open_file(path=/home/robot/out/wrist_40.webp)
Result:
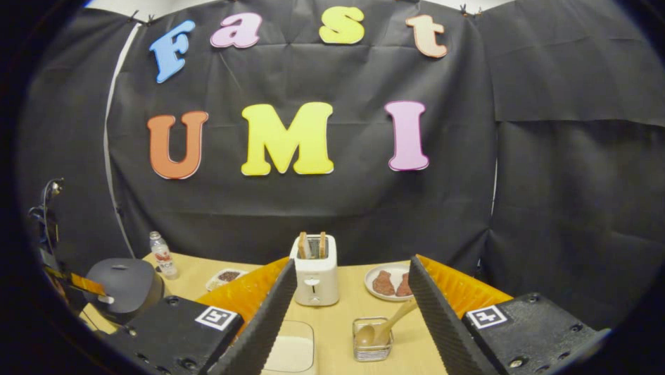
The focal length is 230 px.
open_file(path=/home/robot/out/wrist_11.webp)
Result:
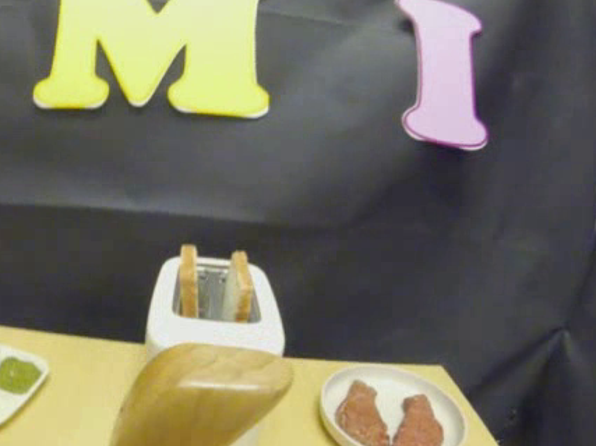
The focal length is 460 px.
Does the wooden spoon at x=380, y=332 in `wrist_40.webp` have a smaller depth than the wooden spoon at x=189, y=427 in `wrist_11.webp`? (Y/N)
N
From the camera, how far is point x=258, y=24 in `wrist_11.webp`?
~0.667 m
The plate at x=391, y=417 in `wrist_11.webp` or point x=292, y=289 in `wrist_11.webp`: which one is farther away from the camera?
point x=292, y=289 in `wrist_11.webp`
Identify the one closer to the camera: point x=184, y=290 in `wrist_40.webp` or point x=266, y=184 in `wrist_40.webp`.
point x=184, y=290 in `wrist_40.webp`
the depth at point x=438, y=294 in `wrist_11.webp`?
~0.807 m
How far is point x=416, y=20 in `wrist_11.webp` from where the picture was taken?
~0.724 m
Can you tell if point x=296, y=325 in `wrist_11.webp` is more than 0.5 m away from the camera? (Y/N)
Y
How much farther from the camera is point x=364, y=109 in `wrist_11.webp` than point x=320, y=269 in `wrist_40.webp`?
0.187 m
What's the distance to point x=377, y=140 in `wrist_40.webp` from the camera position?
~0.854 m
